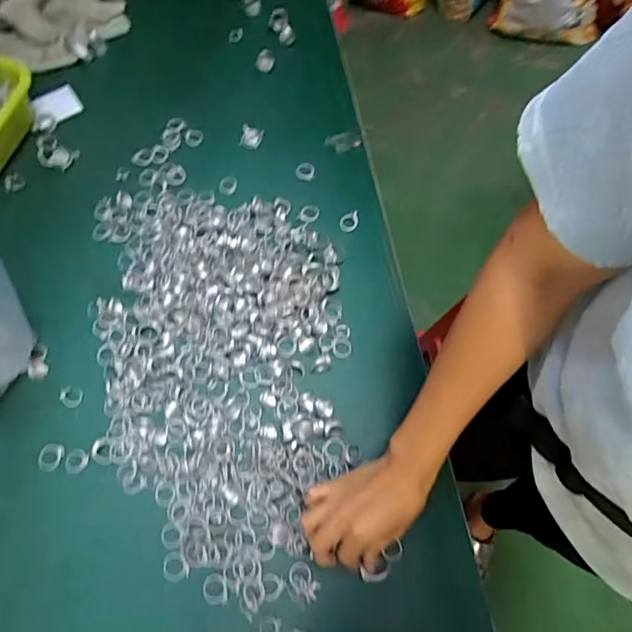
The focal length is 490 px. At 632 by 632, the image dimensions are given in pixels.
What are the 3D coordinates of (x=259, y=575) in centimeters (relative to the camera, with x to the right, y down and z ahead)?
(-5.5, 25.2, 46.4)

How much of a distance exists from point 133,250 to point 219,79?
1.200 ft

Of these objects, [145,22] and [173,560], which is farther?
[145,22]

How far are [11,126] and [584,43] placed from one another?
1.96 m

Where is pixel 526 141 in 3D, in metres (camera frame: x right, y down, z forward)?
(0.127, -0.105, 0.306)

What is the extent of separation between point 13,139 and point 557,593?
4.738ft

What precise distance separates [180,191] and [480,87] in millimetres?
1417

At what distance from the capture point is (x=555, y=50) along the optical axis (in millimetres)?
1825

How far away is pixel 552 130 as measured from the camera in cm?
28.6

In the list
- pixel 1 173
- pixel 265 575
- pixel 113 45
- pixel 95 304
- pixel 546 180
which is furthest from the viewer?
pixel 113 45

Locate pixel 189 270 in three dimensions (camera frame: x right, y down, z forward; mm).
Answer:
(-153, -54, 597)

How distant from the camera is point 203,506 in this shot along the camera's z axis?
0.49 meters

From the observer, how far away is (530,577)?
3.924 ft

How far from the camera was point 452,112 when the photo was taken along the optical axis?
1659 mm

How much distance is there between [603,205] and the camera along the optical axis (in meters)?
0.26

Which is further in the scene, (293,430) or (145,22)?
(145,22)

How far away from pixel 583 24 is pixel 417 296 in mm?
1254

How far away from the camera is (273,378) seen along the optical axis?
0.55 m

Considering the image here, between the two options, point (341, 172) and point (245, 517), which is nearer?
point (245, 517)

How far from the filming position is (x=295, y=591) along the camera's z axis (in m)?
0.46

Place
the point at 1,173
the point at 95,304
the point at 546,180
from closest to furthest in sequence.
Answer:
the point at 546,180 < the point at 95,304 < the point at 1,173

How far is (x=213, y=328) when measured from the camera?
22.32 inches

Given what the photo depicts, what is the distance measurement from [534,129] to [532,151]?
1.2 centimetres
